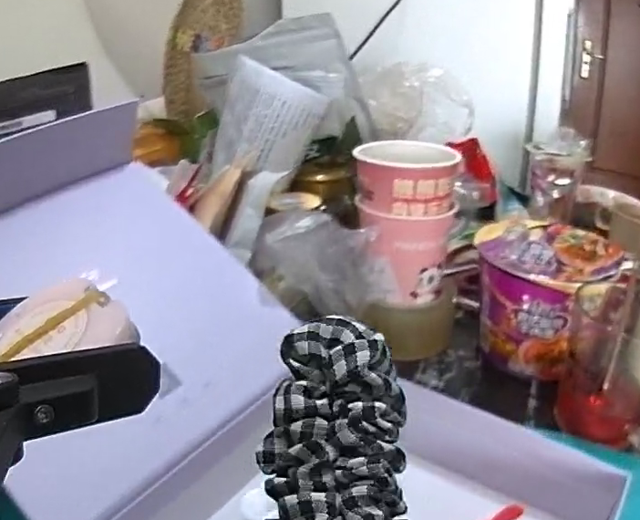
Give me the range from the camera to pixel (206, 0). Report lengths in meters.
0.646 m

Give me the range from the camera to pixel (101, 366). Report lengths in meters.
0.127 m

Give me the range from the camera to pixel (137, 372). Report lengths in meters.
0.135 m

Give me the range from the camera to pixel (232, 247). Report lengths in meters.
0.450 m

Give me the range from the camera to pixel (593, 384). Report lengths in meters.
0.357 m

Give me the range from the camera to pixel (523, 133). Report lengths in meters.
0.932 m

